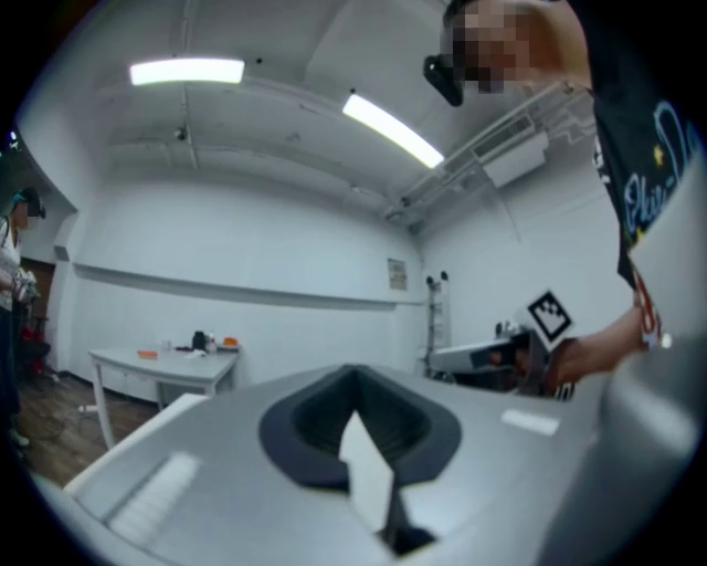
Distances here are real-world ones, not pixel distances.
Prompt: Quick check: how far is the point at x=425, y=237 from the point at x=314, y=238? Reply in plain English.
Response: It's about 2.25 m.

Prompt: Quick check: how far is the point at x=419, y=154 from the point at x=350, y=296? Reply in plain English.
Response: It's about 1.95 m.

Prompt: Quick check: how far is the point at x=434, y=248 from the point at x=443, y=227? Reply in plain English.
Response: It's about 0.43 m.

